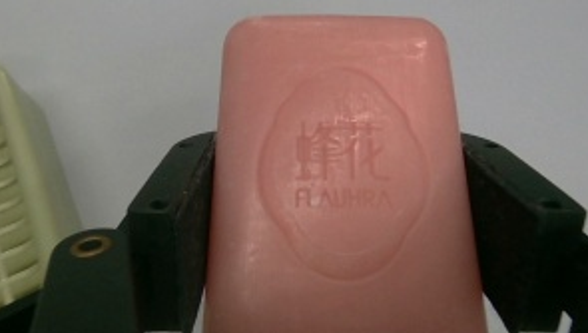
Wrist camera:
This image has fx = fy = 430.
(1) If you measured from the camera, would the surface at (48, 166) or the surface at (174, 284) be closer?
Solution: The surface at (174, 284).
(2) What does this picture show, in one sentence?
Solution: It shows a pink embossed soap bar between the dark jaws of a gripper against a plain grey background, with part of a pale ridged object at the left.
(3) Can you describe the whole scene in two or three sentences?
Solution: A pink bar with rounded corners, stamped with Chinese characters and the word FLAUHRA inside an oval-like outline, sits between two dark gripper jaws. A pale yellow-green ridged object is partly visible at the left edge. The background is a plain light grey surface.
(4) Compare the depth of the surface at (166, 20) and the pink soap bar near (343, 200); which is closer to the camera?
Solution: The pink soap bar near (343, 200).
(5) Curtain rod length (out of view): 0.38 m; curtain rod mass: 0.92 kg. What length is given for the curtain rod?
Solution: 0.38 m
